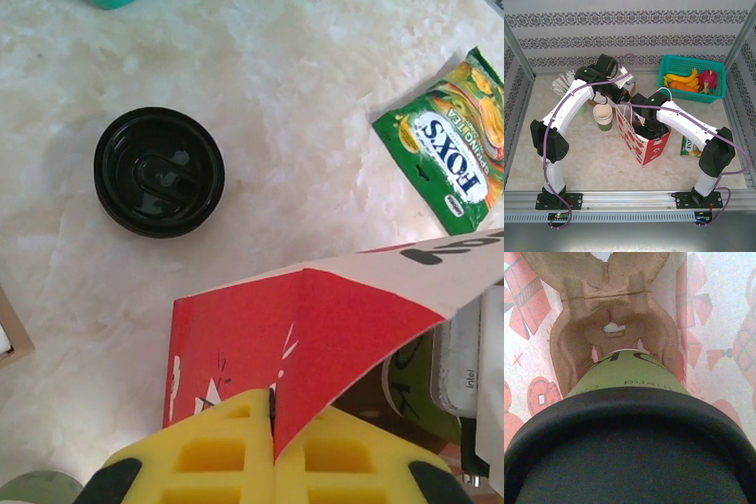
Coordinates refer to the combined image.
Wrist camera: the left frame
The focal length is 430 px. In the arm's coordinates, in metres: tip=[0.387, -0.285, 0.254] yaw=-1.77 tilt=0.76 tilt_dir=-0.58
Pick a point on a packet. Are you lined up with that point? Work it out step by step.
Packet: at (459, 140)
Where the gripper would land if it went straight down: (168, 376)
Error right in the picture ≈ 0.251 m
Error up in the picture ≈ 0.214 m
Picture right, in the arm's axes = (cos(yaw), sin(yaw)) = (cos(-1.77), sin(-1.77)) = (-0.198, -0.980)
Picture up, in the arm's axes = (-sin(yaw), cos(yaw)) = (0.980, -0.198)
Move = error right · picture right + error up · picture up = 0.251 · (-0.198, -0.980) + 0.214 · (0.980, -0.198) = (0.160, -0.288) m
Goal = tip + move = (0.387, -0.285) + (0.160, -0.288) = (0.547, -0.573) m
Distance to move = √(0.160² + (-0.288)²) = 0.329 m
Lined up (within 0.02 m)? 0.329 ≥ 0.02, so no
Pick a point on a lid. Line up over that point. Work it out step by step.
Lid: at (160, 171)
Where the gripper would land if it went straight down: (168, 376)
Error right in the picture ≈ -0.016 m
Error up in the picture ≈ 0.146 m
Picture right, in the arm's axes = (cos(yaw), sin(yaw)) = (cos(-1.77), sin(-1.77)) = (-0.198, -0.980)
Picture up, in the arm's axes = (-sin(yaw), cos(yaw)) = (0.980, -0.198)
Move = error right · picture right + error up · picture up = -0.016 · (-0.198, -0.980) + 0.146 · (0.980, -0.198) = (0.146, -0.013) m
Goal = tip + move = (0.387, -0.285) + (0.146, -0.013) = (0.533, -0.298) m
Distance to move = √(0.146² + (-0.013)²) = 0.147 m
Already lined up (within 0.02 m)? 0.147 ≥ 0.02, so no
